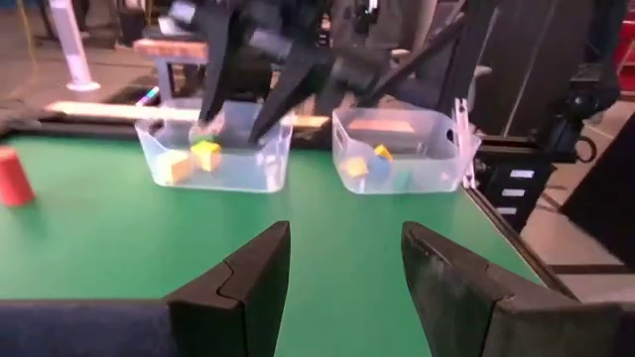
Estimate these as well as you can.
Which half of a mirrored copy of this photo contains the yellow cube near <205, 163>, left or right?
right
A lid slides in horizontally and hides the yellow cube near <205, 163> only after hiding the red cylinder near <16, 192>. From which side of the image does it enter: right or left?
left
